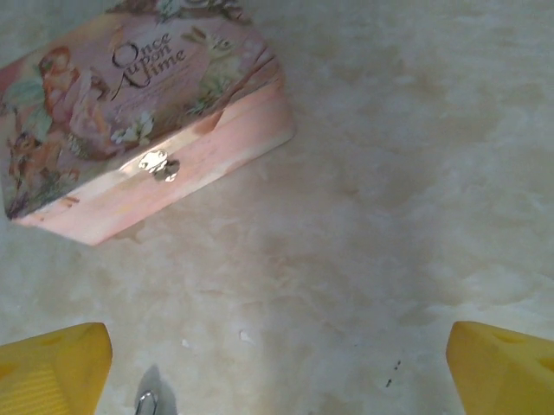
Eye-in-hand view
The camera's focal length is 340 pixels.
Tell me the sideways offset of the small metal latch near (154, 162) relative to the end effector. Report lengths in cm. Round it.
10 cm to the left
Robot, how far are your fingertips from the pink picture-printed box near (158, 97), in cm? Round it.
24 cm
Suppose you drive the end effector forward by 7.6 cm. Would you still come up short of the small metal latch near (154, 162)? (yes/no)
Yes
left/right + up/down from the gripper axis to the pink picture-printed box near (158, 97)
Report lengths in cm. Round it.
10 cm to the left; 4 cm up
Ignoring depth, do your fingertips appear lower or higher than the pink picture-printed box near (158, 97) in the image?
Lower
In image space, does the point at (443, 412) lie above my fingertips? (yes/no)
No
